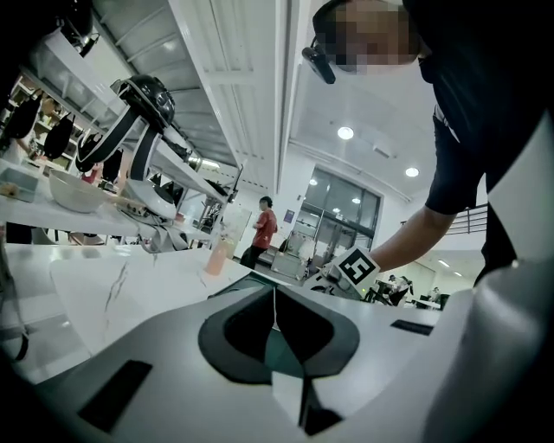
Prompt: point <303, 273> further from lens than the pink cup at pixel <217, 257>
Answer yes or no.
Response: yes

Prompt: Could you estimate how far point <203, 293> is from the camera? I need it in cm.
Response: approx. 29.6 cm

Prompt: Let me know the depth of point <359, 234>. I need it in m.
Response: approx. 4.804 m

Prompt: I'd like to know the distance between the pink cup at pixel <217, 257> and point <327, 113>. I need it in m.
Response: approx. 4.729 m

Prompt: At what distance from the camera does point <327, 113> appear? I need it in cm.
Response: approx. 312.9 cm

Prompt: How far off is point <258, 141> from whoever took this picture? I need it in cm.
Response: approx. 230.9 cm

